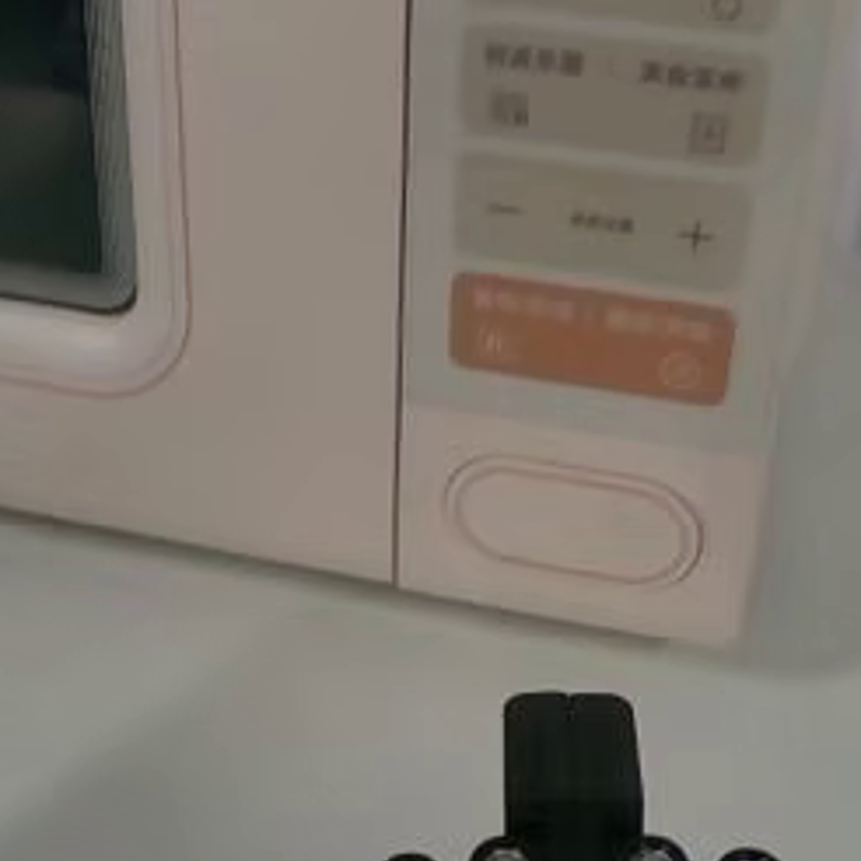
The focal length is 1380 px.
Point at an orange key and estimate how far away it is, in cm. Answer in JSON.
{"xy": [596, 337], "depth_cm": 28.6}
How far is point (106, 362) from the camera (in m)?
0.321
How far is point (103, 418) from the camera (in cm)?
32.8
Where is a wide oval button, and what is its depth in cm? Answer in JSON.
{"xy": [572, 526], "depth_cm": 30.8}
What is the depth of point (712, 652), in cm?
33.3
